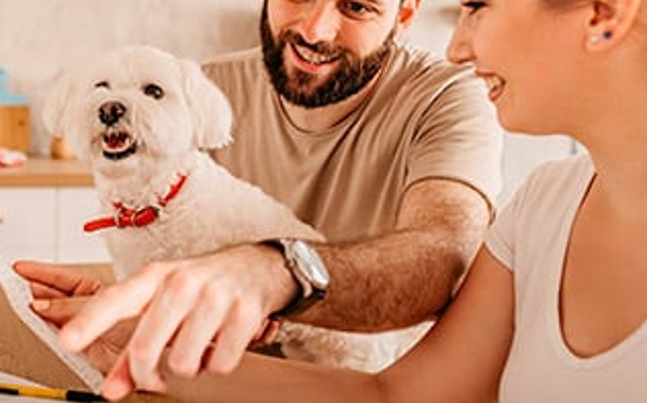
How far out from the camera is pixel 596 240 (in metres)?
1.16

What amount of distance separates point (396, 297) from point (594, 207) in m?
0.26

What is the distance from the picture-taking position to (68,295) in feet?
4.10

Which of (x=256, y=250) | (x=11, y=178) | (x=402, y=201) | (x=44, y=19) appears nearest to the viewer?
(x=256, y=250)

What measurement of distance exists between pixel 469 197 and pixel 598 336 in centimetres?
47

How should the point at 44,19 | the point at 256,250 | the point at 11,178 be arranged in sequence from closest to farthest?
the point at 256,250
the point at 11,178
the point at 44,19

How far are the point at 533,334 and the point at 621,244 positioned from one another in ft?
0.43

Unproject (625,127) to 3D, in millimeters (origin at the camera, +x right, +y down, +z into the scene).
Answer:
(298, -73, 1077)

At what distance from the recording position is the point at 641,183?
1.10 metres

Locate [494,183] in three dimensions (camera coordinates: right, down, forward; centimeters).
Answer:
(26, -3, 163)

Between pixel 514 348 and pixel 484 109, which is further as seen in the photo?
pixel 484 109

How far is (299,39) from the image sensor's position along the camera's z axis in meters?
1.75

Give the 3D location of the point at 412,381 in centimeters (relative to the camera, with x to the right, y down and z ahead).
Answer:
(10, 21, 123)

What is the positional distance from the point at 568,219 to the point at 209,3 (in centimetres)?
291

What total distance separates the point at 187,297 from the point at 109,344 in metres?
0.39

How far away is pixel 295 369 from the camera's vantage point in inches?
45.5

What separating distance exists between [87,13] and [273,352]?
2.51 meters

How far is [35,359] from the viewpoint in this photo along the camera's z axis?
1.24 metres

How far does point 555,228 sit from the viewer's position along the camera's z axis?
1.21 m

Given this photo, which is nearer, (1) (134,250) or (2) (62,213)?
(1) (134,250)

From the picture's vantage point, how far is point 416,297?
51.2 inches

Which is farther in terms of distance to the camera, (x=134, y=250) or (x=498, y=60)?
(x=134, y=250)

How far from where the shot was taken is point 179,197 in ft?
5.47
